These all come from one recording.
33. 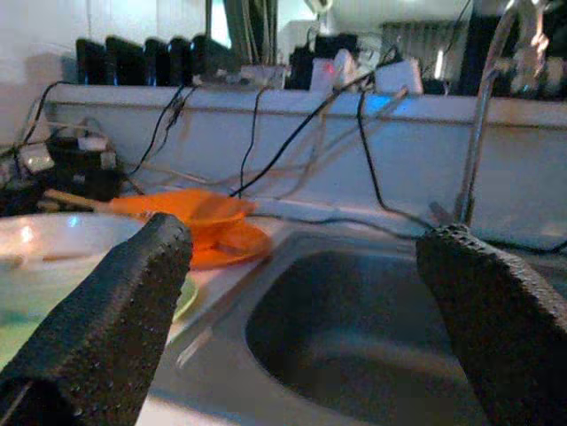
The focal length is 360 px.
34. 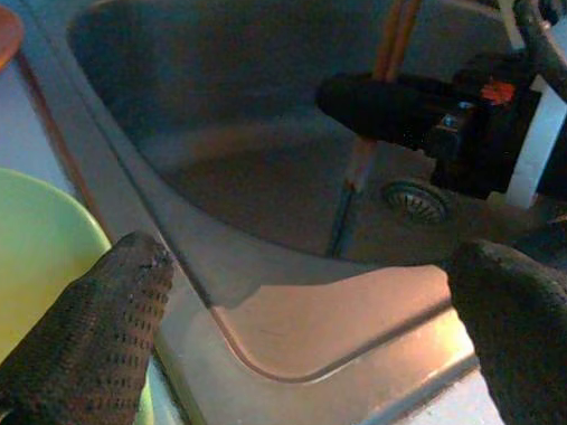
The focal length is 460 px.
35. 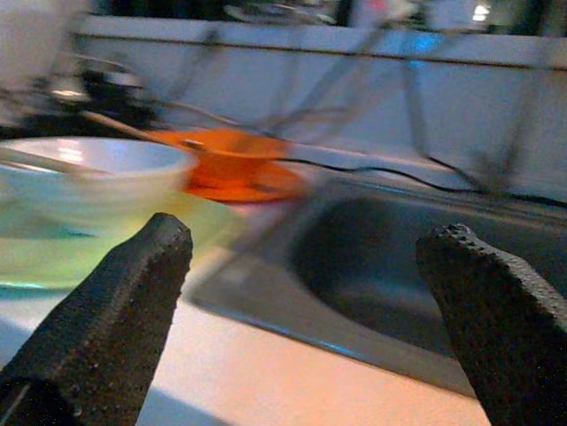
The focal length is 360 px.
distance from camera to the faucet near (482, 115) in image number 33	481mm
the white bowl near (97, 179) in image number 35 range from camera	242mm
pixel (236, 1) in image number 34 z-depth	427mm
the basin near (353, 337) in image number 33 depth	538mm
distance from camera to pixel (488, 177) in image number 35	506mm
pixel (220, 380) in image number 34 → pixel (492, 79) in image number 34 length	150mm
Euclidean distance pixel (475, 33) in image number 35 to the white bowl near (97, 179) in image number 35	504mm
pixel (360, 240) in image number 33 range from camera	573mm
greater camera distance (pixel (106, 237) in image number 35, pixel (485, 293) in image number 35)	Pixel (106, 237) in image number 35
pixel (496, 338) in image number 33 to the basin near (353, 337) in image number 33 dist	502mm
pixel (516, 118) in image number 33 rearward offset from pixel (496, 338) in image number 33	427mm
